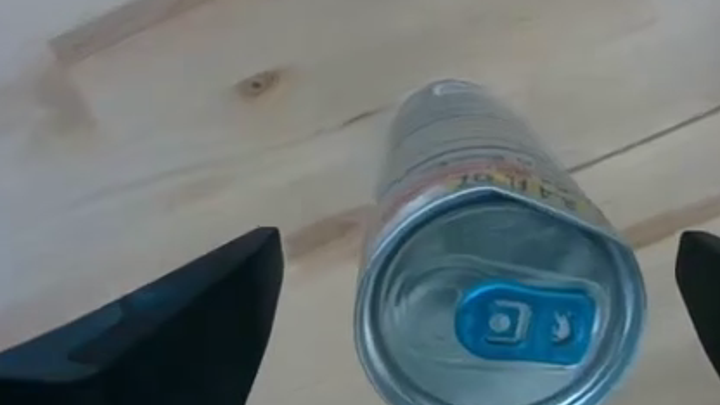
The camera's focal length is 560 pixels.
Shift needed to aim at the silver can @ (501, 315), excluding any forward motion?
0.4cm to the right / 1.4cm down
